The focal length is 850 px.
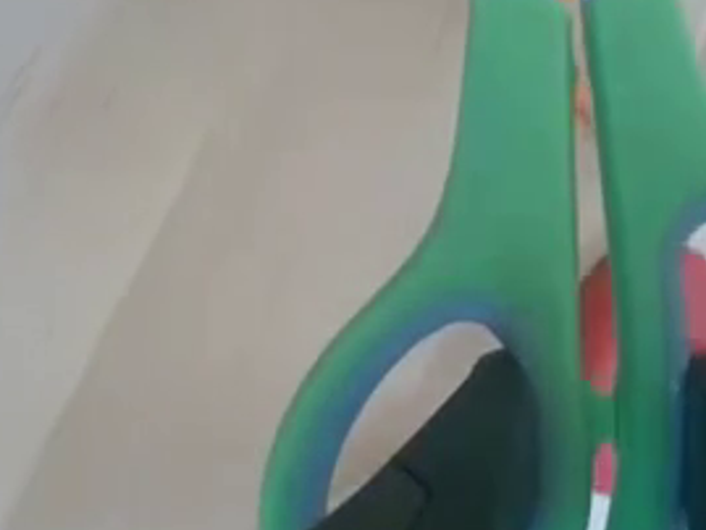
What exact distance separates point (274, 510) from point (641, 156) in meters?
0.061

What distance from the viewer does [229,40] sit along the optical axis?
292mm

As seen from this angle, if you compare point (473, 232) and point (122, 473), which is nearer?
point (473, 232)

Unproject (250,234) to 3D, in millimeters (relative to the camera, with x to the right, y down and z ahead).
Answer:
(-34, -10, 305)

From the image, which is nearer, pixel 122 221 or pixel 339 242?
pixel 122 221

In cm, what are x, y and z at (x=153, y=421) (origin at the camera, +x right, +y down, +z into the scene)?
(-6.3, 5.1, 29.1)

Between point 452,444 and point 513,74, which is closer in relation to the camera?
point 452,444

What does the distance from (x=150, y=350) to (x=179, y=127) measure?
0.072 metres

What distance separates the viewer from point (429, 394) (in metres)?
0.372

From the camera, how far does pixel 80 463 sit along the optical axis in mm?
278

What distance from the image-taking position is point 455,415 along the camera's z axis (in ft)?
0.277

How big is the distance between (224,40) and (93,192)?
66mm

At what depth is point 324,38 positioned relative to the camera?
0.315 meters

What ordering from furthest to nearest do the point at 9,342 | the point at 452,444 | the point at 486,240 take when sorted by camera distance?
the point at 9,342, the point at 486,240, the point at 452,444

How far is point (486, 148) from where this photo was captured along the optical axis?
4.01 inches

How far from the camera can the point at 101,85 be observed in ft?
0.872

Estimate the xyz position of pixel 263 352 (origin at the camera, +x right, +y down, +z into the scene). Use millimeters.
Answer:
(-30, 31, 314)

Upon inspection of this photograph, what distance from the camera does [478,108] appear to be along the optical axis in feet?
0.336

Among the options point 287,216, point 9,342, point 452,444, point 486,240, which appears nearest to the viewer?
point 452,444

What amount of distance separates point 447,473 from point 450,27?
304mm

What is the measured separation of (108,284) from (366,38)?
131mm

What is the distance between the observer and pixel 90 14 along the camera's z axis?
0.261m

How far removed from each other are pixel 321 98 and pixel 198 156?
0.054 m
